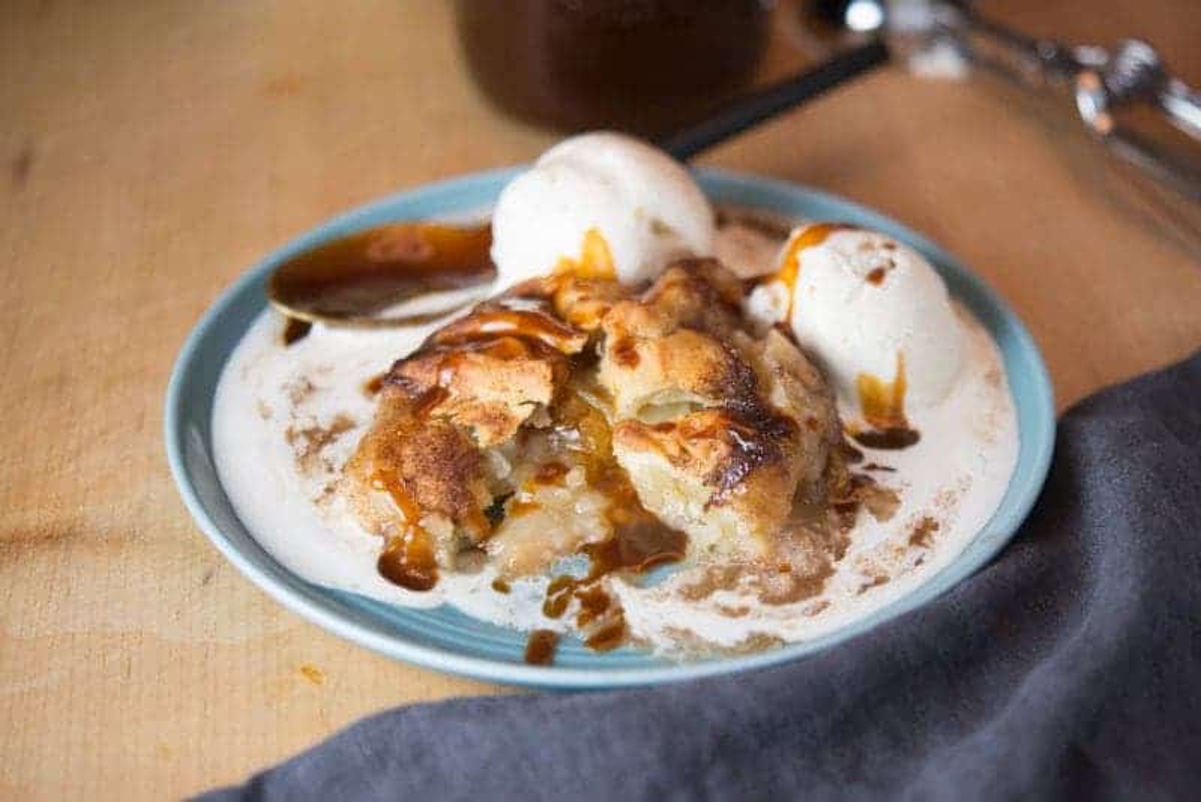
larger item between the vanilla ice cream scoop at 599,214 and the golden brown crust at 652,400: golden brown crust
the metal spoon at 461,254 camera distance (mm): 513
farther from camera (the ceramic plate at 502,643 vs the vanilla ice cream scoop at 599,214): vanilla ice cream scoop
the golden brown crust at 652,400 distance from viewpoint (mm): 445
